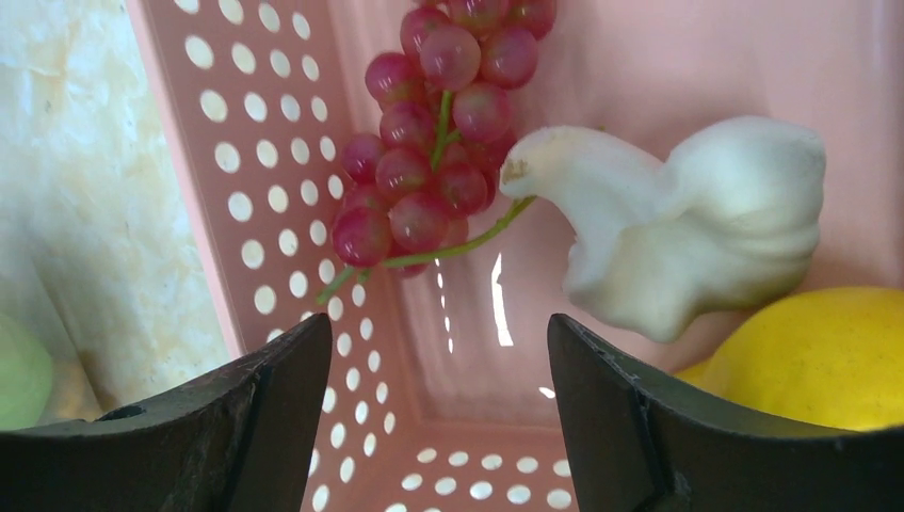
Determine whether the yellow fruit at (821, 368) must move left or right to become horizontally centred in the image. Left.
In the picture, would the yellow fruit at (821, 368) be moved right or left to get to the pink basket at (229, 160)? Left.
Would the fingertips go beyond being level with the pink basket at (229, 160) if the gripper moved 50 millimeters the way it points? Yes.
